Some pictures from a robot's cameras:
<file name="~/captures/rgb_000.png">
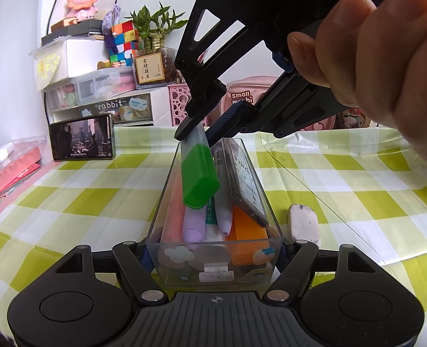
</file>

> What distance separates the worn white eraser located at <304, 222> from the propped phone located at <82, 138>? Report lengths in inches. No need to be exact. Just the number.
14
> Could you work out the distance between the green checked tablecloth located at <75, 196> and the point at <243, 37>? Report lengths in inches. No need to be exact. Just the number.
10
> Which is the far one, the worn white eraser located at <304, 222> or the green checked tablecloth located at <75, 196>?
green checked tablecloth
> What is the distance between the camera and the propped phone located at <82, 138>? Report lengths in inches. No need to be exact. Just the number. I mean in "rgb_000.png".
12
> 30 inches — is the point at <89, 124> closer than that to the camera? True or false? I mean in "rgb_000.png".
true
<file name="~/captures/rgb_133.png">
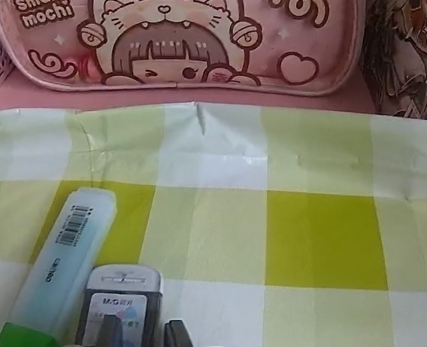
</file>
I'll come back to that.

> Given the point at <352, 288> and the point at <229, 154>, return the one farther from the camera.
point at <229, 154>
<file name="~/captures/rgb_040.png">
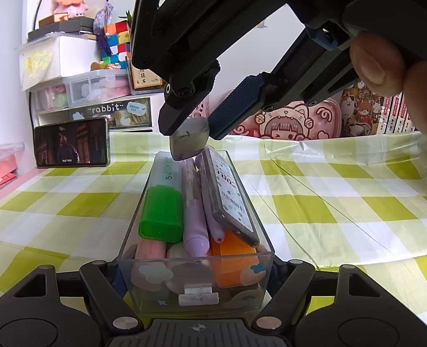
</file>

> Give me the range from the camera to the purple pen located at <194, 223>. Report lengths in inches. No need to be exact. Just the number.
5
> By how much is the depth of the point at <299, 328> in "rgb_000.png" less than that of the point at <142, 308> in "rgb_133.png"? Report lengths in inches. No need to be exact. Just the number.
5
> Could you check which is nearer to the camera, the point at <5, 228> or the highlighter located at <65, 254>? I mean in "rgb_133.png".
highlighter located at <65, 254>
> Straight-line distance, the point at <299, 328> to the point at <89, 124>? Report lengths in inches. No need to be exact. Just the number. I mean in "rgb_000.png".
15
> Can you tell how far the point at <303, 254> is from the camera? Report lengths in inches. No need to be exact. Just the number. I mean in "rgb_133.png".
7
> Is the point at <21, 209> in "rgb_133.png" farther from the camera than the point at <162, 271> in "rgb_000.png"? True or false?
true
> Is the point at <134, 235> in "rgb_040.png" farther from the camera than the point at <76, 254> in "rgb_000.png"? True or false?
true
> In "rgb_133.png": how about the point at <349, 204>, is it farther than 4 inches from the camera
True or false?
true
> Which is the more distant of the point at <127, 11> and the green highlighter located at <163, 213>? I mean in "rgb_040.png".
point at <127, 11>
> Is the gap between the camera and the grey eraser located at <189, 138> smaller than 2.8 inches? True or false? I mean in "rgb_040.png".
false
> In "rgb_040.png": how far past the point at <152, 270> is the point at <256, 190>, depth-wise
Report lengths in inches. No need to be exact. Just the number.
6
